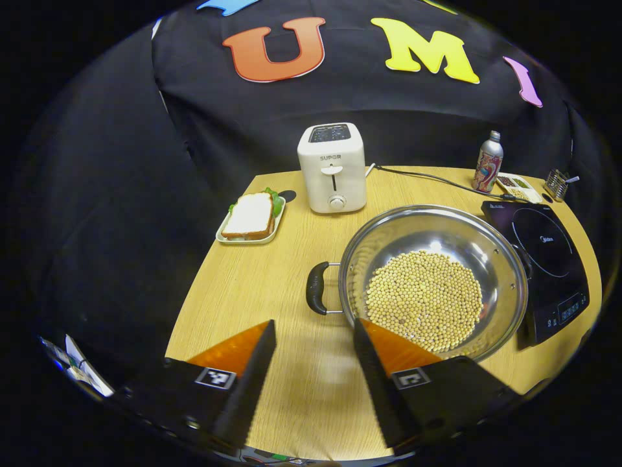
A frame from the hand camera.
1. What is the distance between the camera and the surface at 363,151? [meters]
0.337
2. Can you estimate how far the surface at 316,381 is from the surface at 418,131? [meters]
0.756
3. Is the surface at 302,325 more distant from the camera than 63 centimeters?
No
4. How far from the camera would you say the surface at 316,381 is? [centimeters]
19.8
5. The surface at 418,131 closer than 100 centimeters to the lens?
Yes
